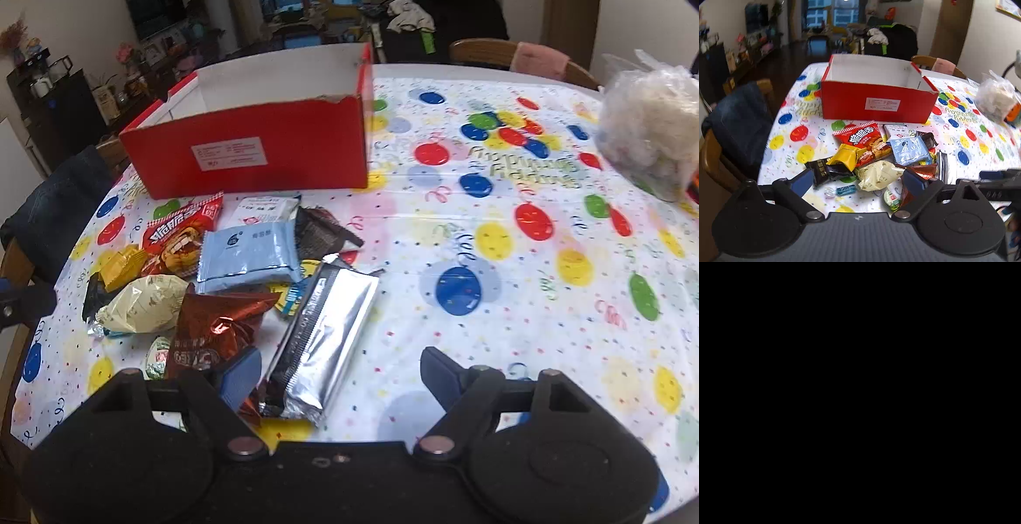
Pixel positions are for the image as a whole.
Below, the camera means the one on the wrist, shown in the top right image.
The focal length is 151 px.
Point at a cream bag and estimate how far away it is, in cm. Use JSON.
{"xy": [878, 175], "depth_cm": 23.3}
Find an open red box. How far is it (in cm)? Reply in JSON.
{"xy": [876, 101], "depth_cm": 33.7}
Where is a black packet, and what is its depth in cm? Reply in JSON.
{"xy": [823, 171], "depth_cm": 25.1}
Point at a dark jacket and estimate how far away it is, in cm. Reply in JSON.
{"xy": [739, 121], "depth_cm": 38.6}
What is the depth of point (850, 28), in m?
3.599
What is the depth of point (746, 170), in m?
0.414
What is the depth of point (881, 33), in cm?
172.7
